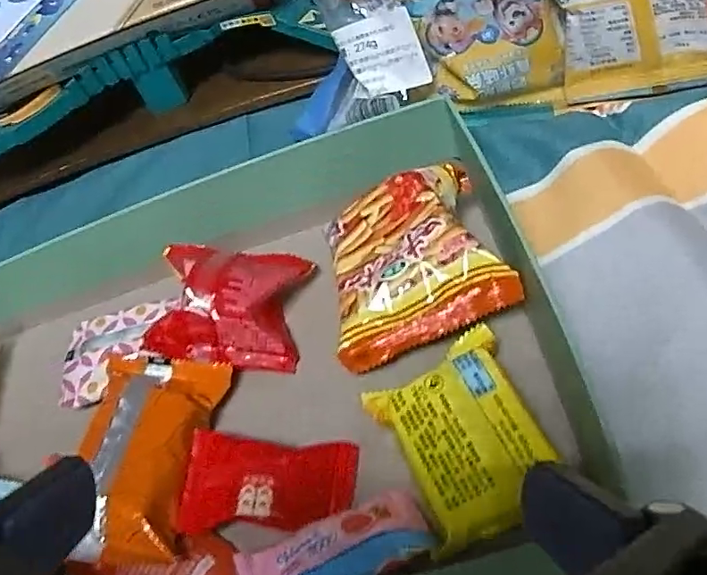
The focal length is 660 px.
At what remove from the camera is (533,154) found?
37.1 centimetres

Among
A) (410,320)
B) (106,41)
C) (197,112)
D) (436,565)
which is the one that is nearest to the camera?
(436,565)

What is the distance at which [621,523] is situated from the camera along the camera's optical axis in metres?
0.089

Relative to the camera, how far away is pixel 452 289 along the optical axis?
284mm

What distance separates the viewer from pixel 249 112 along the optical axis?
1.628 ft

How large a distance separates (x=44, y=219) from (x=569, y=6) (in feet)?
1.375

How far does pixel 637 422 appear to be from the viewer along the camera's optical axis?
252mm

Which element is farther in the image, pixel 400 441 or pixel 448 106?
pixel 448 106

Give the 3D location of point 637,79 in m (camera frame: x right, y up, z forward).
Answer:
(0.179, 0.130, 0.374)

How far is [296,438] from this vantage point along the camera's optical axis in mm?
297

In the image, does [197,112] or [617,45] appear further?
[197,112]

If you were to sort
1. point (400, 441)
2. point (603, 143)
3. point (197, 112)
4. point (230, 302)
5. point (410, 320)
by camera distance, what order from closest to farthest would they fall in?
point (400, 441), point (410, 320), point (230, 302), point (603, 143), point (197, 112)

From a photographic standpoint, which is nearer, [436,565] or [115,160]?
[436,565]

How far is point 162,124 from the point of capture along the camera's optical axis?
1.694 ft

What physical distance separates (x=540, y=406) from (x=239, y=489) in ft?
0.430

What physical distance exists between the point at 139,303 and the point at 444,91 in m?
0.229

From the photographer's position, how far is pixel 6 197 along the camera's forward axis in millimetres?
540

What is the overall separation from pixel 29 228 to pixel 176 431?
0.302 meters

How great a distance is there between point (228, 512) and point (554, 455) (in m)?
0.131

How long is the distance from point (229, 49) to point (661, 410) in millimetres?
461

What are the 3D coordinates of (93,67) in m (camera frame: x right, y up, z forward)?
(-0.204, 0.177, 0.480)

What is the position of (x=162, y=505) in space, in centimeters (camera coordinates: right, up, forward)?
(-7.9, -9.1, 25.8)

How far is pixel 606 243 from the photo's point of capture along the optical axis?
1.014 ft
